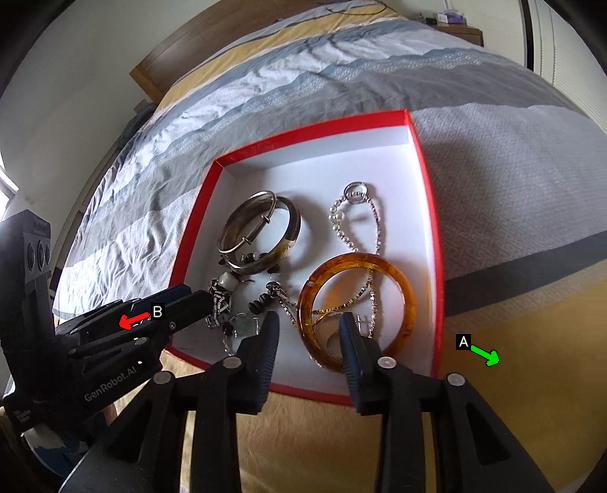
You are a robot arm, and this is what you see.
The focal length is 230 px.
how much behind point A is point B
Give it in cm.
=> 3.4 centimetres.
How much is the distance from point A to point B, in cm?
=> 25.0 centimetres.
